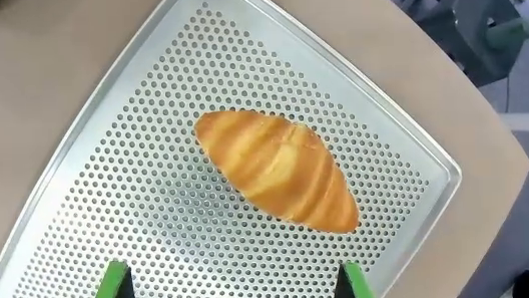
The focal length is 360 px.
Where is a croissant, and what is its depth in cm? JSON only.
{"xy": [276, 160], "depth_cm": 24.2}
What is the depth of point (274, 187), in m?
0.244
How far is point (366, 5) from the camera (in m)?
0.286
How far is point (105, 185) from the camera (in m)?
0.284
